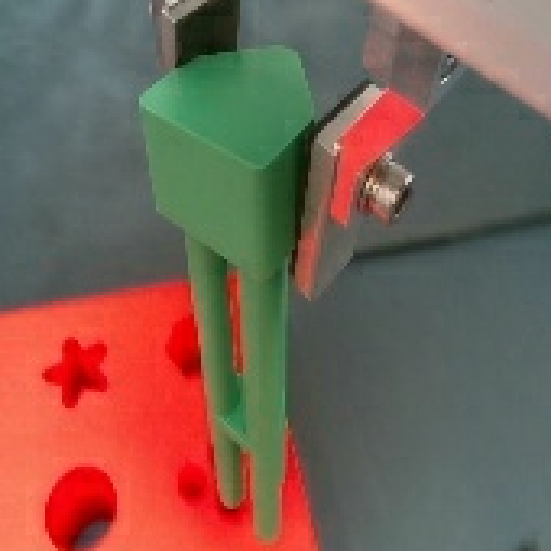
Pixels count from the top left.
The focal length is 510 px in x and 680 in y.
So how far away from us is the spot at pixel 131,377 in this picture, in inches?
I'd estimate 11.3 inches.
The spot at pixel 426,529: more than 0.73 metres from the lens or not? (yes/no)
No
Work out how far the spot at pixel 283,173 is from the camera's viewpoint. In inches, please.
Looks like 4.9 inches.
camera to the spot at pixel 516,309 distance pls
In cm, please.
That's 40.8 centimetres.
